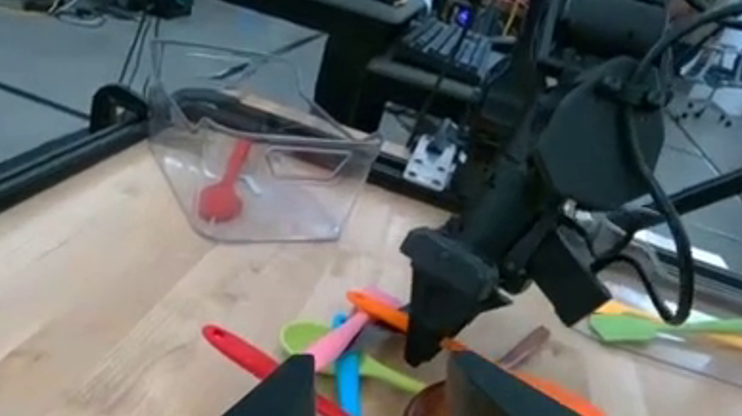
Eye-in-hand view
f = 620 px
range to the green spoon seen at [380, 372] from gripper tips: 0.320 m
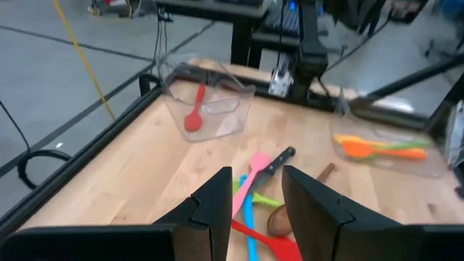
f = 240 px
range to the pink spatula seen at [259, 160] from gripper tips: 0.369 m
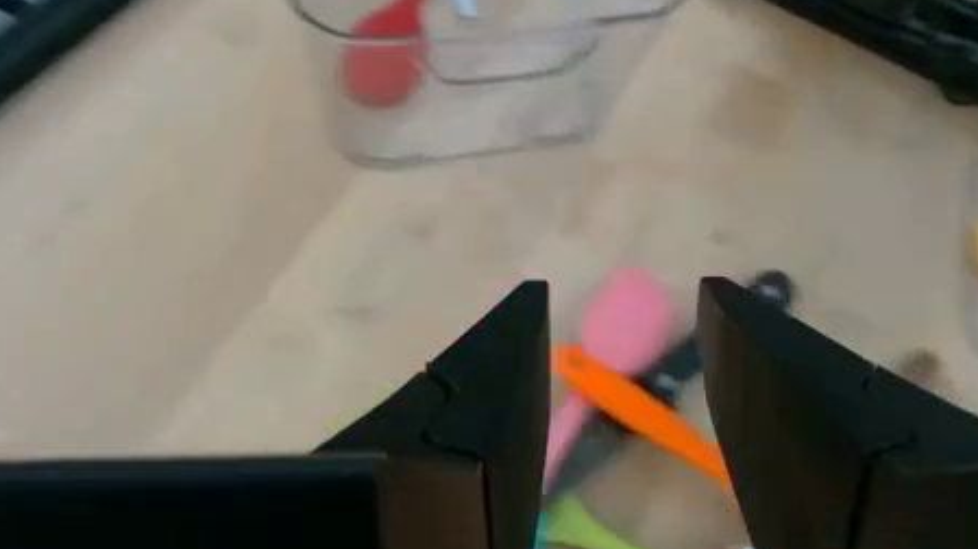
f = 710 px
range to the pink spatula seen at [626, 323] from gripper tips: 0.220 m
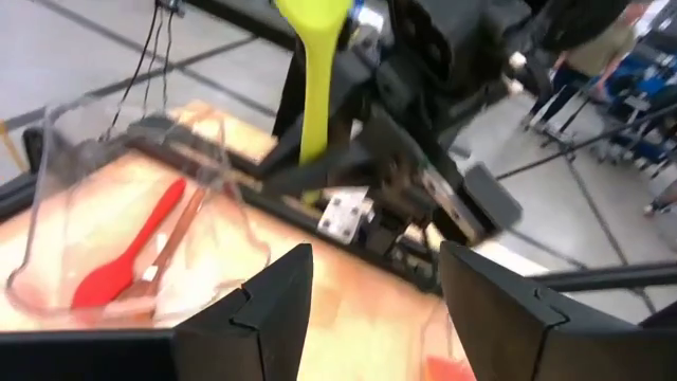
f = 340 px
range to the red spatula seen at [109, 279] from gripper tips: 0.322 m
